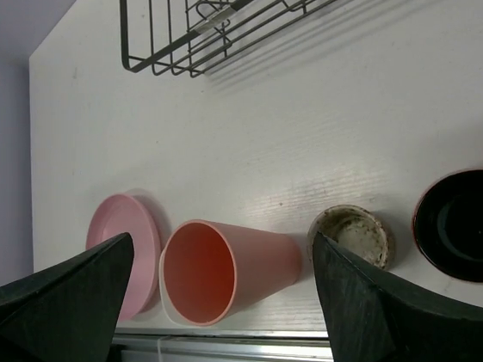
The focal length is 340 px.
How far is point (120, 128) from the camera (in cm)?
60.0
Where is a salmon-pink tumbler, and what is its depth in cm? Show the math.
Location: (221, 267)
Opposite edges: (166, 290), (277, 234)
Span in the image = sqrt((277 - 166)^2 + (290 - 234)^2) = 124 px
True span: about 11.8 cm
Distance = focal length * true span / span in the image = 340 * 11.8 / 124 = 32.4 cm
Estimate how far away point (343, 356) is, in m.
0.11
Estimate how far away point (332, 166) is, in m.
0.34
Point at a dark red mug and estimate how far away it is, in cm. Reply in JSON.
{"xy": [456, 222], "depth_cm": 25.8}
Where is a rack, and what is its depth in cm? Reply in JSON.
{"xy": [193, 34], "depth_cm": 32.9}
